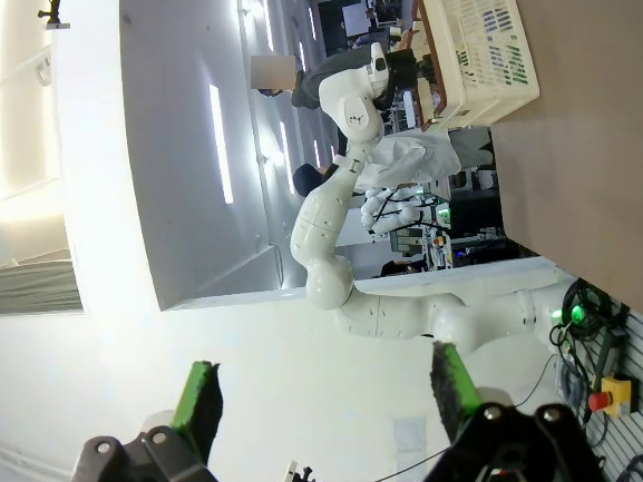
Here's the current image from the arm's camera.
What's the camera's distance to the spot at (80, 205)? (Unit: feet) Digits only. 6.8
How far do you reckon the spot at (76, 311) is from the spot at (137, 303)? (Unit: feet) Digits only. 1.8
What's the z-distance of the spot at (357, 442) from the camera? (Unit: feet) Digits only. 6.7
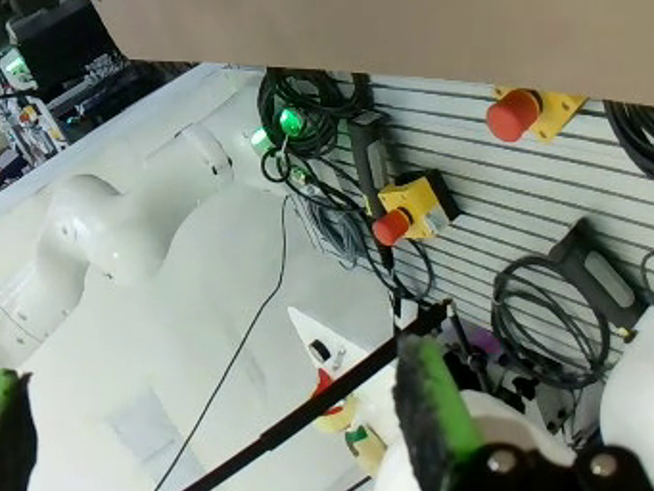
What's the camera's distance to the spot at (516, 77)? (Unit: feet) Digits only. 1.6
How far do you reckon the spot at (303, 179) is from the spot at (186, 380)? (Unit: feet) Digits only. 4.4
What's the z-distance of the spot at (248, 367) from the camera? (Unit: feet) Digits only. 7.6
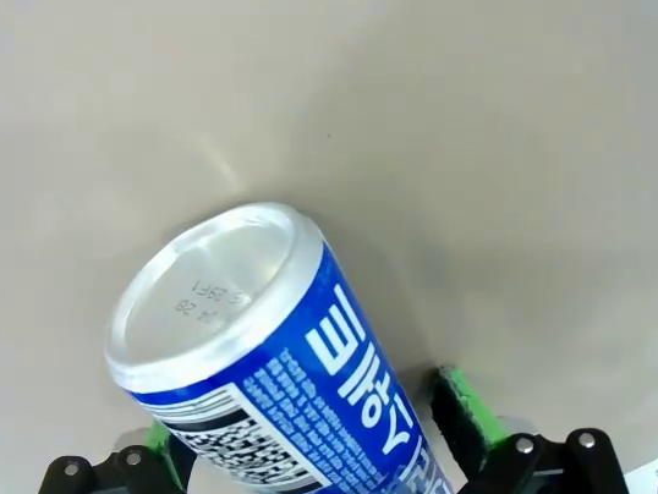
What's the camera's distance to the spot at (323, 262)? (Unit: feet) Digits only. 0.3
How far do you reckon the spot at (521, 256) is from the spot at (437, 7)? (Unit: feet) Digits only. 0.2
What's the z-distance of the spot at (531, 140) from the camera? (Unit: feet) Digits only. 0.3
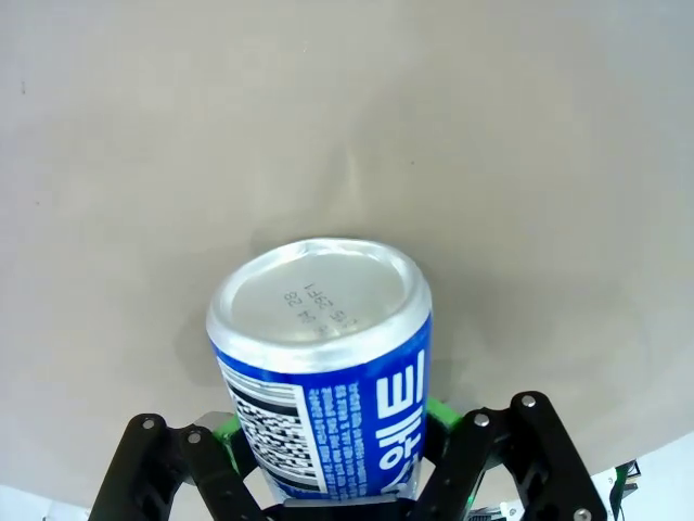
What's the camera's distance to the spot at (373, 394)? (Unit: feet) Digits only. 0.3
What's the z-distance of the spot at (216, 40) from the camera? (Unit: feet) Digits only. 0.3
